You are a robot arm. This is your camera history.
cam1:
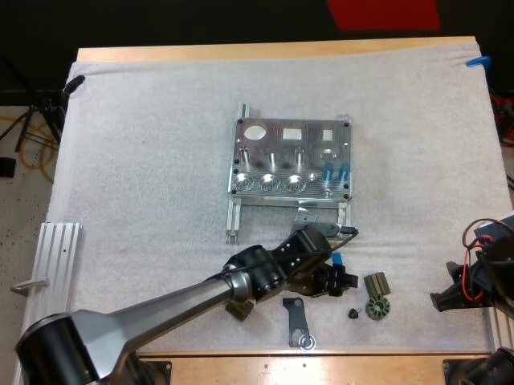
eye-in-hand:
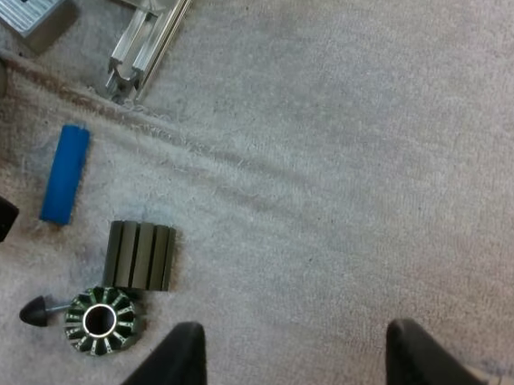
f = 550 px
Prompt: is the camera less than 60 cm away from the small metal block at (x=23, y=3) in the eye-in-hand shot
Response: Yep.

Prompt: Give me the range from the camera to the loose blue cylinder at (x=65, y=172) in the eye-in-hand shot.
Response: 36.1 cm.

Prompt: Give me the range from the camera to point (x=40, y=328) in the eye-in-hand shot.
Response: 35.3 cm.

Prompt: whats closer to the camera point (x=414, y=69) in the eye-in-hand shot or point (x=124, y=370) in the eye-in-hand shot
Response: Point (x=124, y=370) in the eye-in-hand shot.

